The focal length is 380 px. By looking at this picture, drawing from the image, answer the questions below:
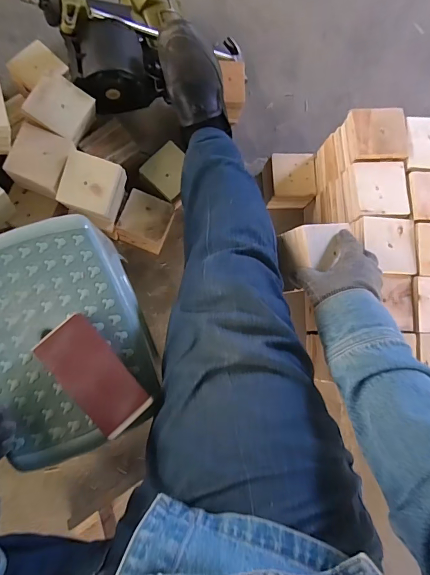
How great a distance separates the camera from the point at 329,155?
30.14 inches

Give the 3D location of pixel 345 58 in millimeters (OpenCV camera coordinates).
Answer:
(318, -563, 967)

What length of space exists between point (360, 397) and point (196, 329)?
20.1cm

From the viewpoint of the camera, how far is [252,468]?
390 mm

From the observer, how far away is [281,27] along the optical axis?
3.083 feet

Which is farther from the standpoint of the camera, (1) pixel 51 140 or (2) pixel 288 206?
(2) pixel 288 206

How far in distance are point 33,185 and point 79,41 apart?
275 millimetres

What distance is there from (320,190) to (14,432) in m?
0.698

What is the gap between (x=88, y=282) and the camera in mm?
502

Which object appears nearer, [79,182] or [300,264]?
[300,264]

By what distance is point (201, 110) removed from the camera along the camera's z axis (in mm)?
727

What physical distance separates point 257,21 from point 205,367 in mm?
904

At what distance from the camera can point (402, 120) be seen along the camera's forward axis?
2.209ft

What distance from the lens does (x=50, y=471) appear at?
72.8 centimetres

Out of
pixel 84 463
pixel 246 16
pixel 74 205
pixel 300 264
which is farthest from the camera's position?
pixel 246 16

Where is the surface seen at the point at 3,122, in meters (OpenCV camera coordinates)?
(-0.354, -0.274, 0.618)

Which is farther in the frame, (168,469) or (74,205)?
(74,205)

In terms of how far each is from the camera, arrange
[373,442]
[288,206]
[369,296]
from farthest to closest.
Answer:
[288,206]
[369,296]
[373,442]

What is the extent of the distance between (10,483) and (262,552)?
570 millimetres

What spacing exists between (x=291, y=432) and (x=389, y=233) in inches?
15.66

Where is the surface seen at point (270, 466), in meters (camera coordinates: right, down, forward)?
(0.056, 0.185, 0.392)

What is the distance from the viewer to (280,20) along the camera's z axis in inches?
37.33

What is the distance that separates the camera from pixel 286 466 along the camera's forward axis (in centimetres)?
39.6
